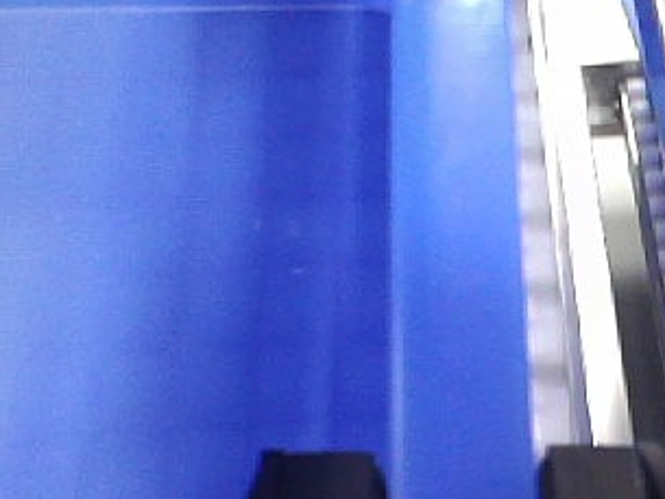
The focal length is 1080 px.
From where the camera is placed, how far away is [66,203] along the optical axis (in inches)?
11.97

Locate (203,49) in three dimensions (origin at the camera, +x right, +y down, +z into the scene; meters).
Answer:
(-0.037, -0.058, 0.318)

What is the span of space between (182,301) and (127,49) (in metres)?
0.077

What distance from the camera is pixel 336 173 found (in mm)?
330

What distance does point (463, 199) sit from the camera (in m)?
0.127

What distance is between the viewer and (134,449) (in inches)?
11.00

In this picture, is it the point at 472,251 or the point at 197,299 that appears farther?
the point at 197,299

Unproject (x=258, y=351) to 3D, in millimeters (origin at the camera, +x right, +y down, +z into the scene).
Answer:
(-20, 28, 294)

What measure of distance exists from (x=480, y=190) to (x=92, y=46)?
0.716 ft

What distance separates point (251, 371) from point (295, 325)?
0.060 ft

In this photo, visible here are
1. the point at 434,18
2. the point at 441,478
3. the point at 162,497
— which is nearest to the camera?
the point at 441,478

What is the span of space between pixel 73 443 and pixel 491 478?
0.197 meters

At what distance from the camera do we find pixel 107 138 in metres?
0.307

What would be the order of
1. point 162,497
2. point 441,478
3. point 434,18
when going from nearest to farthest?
point 441,478 < point 434,18 < point 162,497

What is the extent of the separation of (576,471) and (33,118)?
0.251 meters

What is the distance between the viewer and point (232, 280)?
0.301 meters

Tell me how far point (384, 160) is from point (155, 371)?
0.110m

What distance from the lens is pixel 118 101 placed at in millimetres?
311

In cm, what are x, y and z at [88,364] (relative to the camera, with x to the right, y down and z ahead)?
(-6.2, 3.0, 28.6)

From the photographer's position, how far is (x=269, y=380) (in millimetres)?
291

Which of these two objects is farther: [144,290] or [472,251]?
[144,290]

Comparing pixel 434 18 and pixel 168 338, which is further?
pixel 168 338

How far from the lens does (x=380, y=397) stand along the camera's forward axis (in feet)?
1.048
